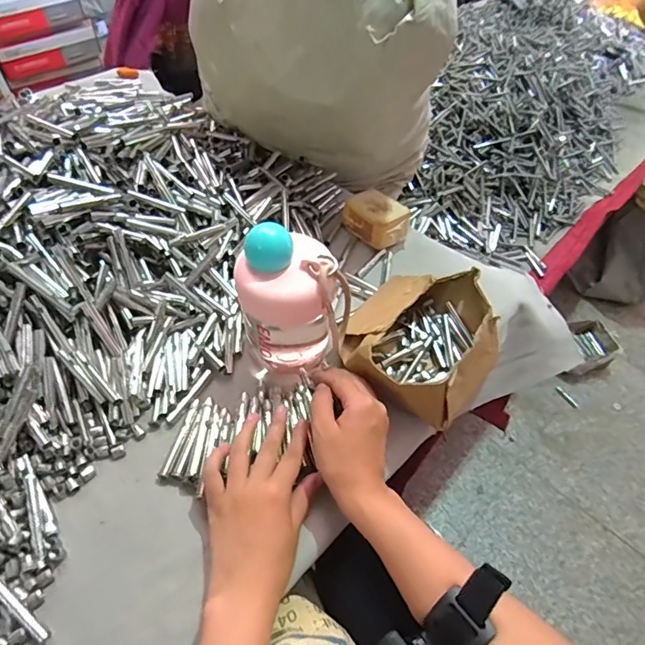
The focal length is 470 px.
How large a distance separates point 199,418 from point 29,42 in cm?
221.9

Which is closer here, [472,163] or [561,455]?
[472,163]

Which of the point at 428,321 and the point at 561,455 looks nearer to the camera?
the point at 428,321

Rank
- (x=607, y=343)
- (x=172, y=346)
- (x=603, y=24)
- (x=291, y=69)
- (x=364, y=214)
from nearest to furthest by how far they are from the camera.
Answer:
(x=172, y=346) → (x=291, y=69) → (x=364, y=214) → (x=607, y=343) → (x=603, y=24)

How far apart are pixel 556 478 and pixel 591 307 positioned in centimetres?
65.5

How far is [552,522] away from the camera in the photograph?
1.082 metres

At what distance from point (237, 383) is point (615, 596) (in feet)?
3.245

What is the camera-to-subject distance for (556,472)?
1.152m

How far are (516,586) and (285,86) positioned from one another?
1028 millimetres

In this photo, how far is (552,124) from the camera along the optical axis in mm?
1107

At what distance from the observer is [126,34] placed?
113.9 cm

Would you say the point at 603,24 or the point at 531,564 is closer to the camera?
the point at 531,564

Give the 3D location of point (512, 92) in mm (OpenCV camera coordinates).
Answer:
(418, -506, 1042)

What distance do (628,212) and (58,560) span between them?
156.9 cm

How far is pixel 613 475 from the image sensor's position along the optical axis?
1169mm

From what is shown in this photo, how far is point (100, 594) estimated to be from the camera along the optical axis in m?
0.361

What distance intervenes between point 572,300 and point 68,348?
5.122 feet

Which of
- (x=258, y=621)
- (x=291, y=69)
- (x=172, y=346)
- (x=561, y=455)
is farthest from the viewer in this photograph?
(x=561, y=455)

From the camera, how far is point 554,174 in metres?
1.066

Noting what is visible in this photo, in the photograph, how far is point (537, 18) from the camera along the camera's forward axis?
1337mm

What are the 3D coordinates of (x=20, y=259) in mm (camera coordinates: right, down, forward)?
(-290, -60, 452)

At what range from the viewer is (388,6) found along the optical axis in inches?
17.73

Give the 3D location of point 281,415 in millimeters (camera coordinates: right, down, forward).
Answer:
(-37, 85, 430)
